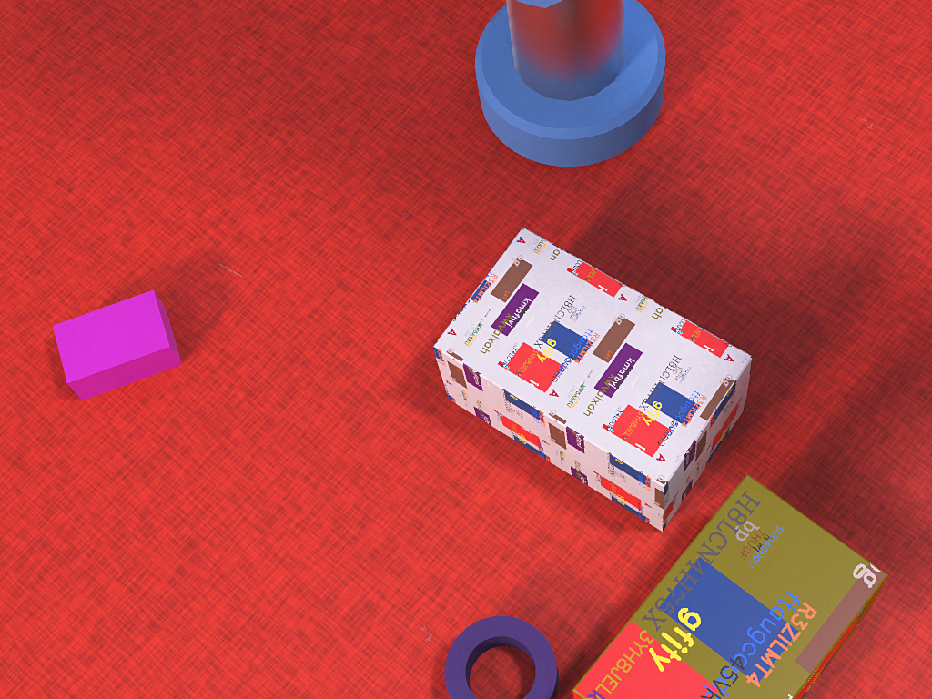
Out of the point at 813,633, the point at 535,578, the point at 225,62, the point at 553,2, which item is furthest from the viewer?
the point at 225,62

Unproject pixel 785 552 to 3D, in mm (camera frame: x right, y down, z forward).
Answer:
(137, 87, 648)

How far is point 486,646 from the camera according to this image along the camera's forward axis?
2.297 ft

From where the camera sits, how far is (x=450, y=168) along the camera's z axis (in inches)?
32.15

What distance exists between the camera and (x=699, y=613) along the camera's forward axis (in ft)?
2.102

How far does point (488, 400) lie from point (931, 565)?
0.721 ft

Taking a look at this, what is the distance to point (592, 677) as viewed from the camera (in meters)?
0.634

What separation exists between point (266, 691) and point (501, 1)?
0.404 m

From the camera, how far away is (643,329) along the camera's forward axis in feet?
2.277

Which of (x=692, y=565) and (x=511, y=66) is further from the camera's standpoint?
(x=511, y=66)

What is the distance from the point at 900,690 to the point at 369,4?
471 mm

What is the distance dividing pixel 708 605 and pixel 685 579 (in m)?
0.015

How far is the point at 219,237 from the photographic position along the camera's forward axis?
81.4 centimetres

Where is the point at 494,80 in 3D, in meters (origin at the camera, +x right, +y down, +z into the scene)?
(0.015, -0.141, 0.795)

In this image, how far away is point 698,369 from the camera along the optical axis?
683 mm

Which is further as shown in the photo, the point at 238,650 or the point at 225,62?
the point at 225,62

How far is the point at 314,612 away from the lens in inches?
28.47
